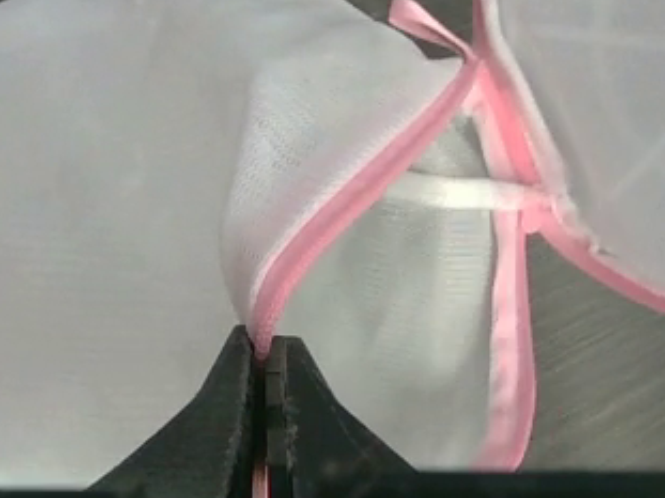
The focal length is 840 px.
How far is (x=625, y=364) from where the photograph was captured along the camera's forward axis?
439 mm

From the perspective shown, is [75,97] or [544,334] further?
[544,334]

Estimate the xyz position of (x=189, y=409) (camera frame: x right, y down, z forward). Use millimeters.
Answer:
(-17, 19, 101)

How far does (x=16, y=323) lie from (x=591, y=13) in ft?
0.628

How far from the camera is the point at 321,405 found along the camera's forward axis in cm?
10.3

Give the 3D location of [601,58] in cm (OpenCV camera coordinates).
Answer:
(7.8, -5.6, 24.8)

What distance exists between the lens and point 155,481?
0.079 m

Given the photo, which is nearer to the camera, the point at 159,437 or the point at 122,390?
the point at 159,437

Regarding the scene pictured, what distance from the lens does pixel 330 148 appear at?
0.562 ft

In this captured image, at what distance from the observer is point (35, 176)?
251 millimetres

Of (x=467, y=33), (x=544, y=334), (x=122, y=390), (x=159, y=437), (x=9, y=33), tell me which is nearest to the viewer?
(x=159, y=437)

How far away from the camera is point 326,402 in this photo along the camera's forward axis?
0.342 ft

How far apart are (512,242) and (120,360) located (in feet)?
0.400

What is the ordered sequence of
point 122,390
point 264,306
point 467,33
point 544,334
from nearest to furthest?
point 264,306, point 122,390, point 467,33, point 544,334

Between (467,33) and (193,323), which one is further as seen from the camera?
(467,33)

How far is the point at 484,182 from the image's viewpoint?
254 mm

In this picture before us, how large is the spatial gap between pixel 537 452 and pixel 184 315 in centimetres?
24.1

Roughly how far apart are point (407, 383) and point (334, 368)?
0.022 m

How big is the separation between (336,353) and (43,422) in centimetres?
8.7

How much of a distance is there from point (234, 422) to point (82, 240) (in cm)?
16.5

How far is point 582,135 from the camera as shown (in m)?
0.258

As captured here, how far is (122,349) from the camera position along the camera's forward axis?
0.242 meters

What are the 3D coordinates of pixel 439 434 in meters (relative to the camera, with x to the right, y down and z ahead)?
(0.031, 0.054, 0.247)
